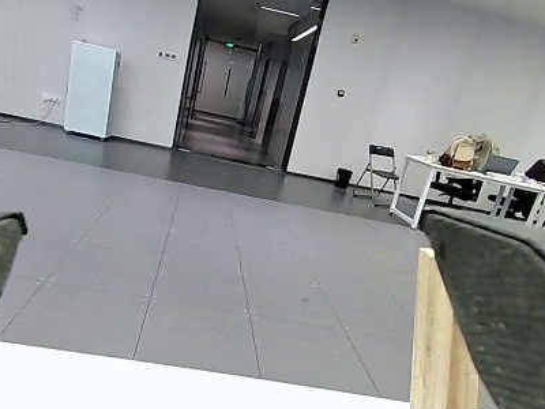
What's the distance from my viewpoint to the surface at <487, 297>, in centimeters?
I'd estimate 7.5 centimeters.
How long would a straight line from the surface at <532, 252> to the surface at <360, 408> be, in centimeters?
Approximately 44.3 centimeters.
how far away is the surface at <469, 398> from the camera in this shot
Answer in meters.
It's 0.233 meters away.
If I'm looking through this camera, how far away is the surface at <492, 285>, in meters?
Its depth is about 0.074 meters.
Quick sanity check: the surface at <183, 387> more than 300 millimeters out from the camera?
yes
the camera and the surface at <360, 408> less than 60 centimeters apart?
yes
